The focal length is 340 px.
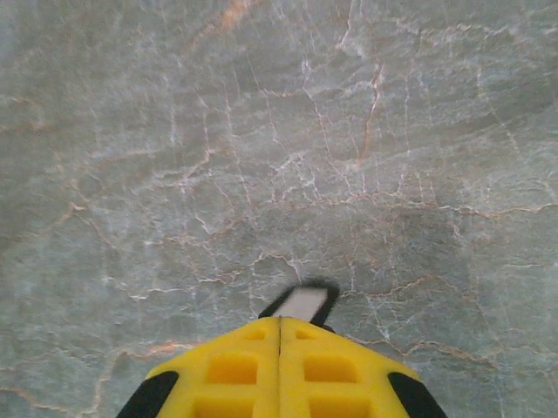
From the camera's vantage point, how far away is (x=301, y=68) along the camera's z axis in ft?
0.515

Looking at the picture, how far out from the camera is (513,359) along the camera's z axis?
0.120 m

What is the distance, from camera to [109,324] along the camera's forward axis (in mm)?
196

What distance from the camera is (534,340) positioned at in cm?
11.8

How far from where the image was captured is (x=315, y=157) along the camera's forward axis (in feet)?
0.500

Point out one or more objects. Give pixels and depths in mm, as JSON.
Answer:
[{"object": "key", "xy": [303, 304], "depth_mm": 145}]

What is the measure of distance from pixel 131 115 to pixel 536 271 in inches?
8.18

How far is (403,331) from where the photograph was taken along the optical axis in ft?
0.441

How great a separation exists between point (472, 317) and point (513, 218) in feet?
0.130

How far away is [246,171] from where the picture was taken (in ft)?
0.543

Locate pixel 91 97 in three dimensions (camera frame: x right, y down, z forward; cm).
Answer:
(-11.8, -6.7, 21.0)

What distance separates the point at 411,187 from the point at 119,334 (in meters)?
0.175

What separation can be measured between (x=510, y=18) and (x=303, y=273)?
0.419 ft

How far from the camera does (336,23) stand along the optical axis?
0.496ft

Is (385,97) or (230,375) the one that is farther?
(385,97)

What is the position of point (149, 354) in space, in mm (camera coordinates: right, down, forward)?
(-72, 81, 184)

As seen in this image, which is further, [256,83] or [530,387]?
[256,83]

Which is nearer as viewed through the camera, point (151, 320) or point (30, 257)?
point (151, 320)
